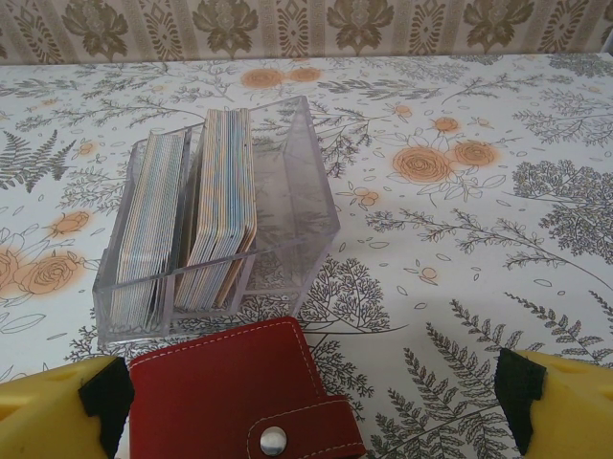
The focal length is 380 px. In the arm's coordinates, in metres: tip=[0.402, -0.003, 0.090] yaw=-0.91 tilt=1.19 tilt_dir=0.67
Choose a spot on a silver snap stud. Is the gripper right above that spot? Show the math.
Silver snap stud: pixel (273, 442)
Where the gripper would land: (319, 435)
Offset right in the picture ≈ -0.016 m
Offset up in the picture ≈ -0.003 m
Picture right, in the arm's axes = (cos(yaw), sin(yaw)) = (cos(-0.91), sin(-0.91)) = (0.614, -0.790)
Picture up, in the arm's axes = (-sin(yaw), cos(yaw)) = (0.790, 0.614)
Move = offset right * picture right + offset up * picture up = -0.016 * (0.614, -0.790) + (-0.003) * (0.790, 0.614) = (-0.012, 0.011) m
Target = tip + move = (0.402, -0.003) + (-0.012, 0.011) = (0.390, 0.008) m
Length of the move = sqrt((-0.012)^2 + 0.011^2) = 0.016 m
Lined up (within 0.02 m)? 0.016 < 0.02, so yes
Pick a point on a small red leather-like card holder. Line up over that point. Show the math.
Small red leather-like card holder: pixel (230, 382)
Where the gripper would land: (319, 435)
Offset right in the picture ≈ -0.035 m
Offset up in the picture ≈ 0.020 m
Picture right, in the arm's axes = (cos(yaw), sin(yaw)) = (cos(-0.91), sin(-0.91)) = (0.614, -0.790)
Picture up, in the arm's axes = (-sin(yaw), cos(yaw)) = (0.790, 0.614)
Move = offset right * picture right + offset up * picture up = -0.035 * (0.614, -0.790) + 0.020 * (0.790, 0.614) = (-0.006, 0.040) m
Target = tip + move = (0.402, -0.003) + (-0.006, 0.040) = (0.396, 0.037) m
Length of the move = sqrt((-0.006)^2 + 0.040^2) = 0.040 m
Lined up before moving (within 0.02 m)? 0.040 >= 0.02, so no
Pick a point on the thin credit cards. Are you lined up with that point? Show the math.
Thin credit cards: pixel (224, 206)
Where the gripper would land: (319, 435)
Offset right in the picture ≈ -0.035 m
Offset up in the picture ≈ 0.071 m
Picture right, in the arm's axes = (cos(yaw), sin(yaw)) = (cos(-0.91), sin(-0.91)) = (0.614, -0.790)
Picture up, in the arm's axes = (-sin(yaw), cos(yaw)) = (0.790, 0.614)
Move = offset right * picture right + offset up * picture up = -0.035 * (0.614, -0.790) + 0.071 * (0.790, 0.614) = (0.035, 0.071) m
Target = tip + move = (0.402, -0.003) + (0.035, 0.071) = (0.437, 0.068) m
Length of the move = sqrt(0.035^2 + 0.071^2) = 0.079 m
Lined up (within 0.02 m)? 0.079 >= 0.02, so no
